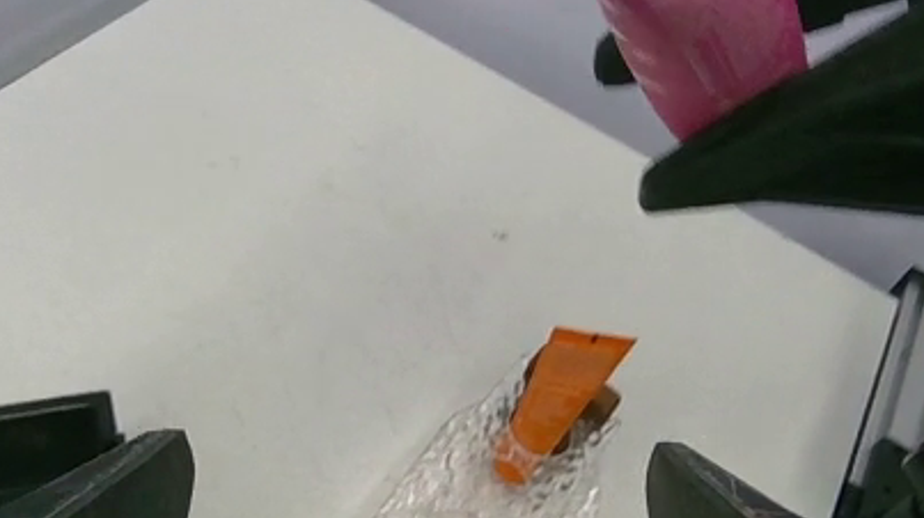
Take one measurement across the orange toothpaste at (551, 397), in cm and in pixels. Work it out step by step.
Physical size: about 3.5 cm
Endpoints: (528, 380), (576, 416)
Size in the image = sqrt((576 - 528)^2 + (416 - 380)^2) = 60 px
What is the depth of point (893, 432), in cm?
70.2
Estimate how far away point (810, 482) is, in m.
0.66
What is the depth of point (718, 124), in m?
0.17
